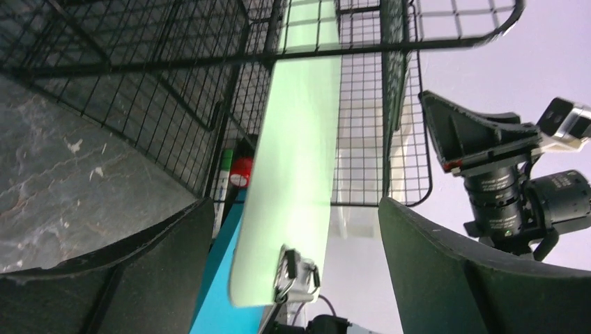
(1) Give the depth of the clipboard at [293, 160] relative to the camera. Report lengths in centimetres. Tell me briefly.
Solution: Around 18.3 cm.
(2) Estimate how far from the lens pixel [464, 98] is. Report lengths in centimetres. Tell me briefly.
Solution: Somewhere near 72.4 cm.
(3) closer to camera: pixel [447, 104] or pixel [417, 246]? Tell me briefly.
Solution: Pixel [417, 246], I think.
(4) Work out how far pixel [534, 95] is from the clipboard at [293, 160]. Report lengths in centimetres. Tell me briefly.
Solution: 76.0 cm or so.
